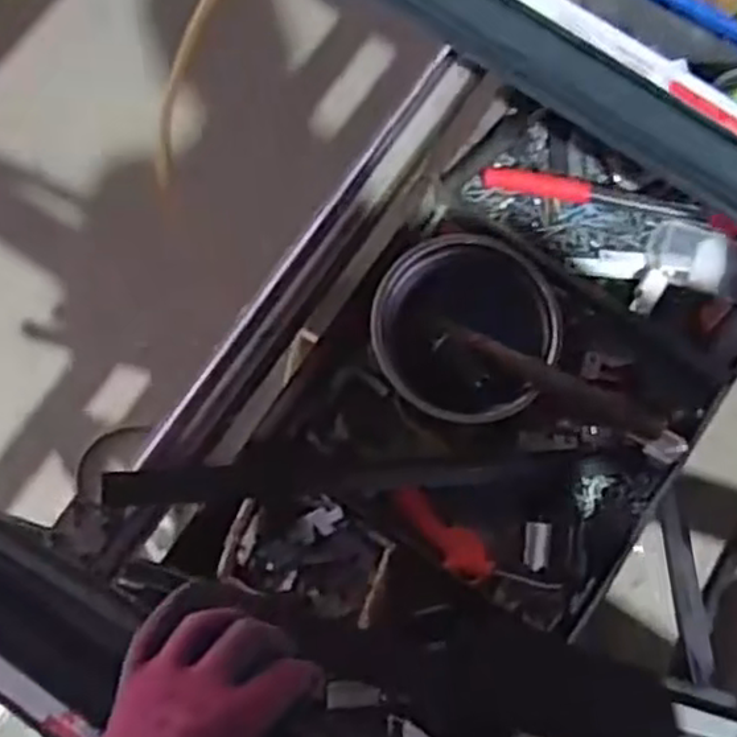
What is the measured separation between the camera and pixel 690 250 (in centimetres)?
103.0

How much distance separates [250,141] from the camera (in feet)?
5.665

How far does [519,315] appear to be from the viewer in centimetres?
100.8

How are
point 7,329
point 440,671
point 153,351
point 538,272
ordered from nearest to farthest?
1. point 440,671
2. point 538,272
3. point 153,351
4. point 7,329

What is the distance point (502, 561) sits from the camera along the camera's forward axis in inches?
39.73

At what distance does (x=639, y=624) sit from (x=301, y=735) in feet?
3.466

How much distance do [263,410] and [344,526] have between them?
0.152 m

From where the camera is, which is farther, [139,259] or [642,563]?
[139,259]

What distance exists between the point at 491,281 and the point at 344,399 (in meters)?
0.224

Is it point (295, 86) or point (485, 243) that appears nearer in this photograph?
point (485, 243)

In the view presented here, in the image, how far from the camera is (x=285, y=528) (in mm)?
992

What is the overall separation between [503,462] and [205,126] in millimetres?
972

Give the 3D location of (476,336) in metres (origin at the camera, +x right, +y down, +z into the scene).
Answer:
(0.123, -0.036, 0.991)

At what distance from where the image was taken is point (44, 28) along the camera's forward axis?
1.818 meters

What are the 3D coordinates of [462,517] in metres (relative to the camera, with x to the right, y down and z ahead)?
(0.113, 0.178, 1.040)

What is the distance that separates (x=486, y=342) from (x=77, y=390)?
99.4 cm

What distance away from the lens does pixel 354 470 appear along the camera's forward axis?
1058mm

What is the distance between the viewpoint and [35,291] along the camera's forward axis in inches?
75.81

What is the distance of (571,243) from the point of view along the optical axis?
3.488 feet

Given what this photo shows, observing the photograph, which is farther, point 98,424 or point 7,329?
point 7,329

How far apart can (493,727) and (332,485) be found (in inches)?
12.94

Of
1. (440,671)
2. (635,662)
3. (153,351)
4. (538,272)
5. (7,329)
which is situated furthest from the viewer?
(7,329)

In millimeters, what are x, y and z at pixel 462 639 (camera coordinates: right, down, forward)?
(99, 284, 906)
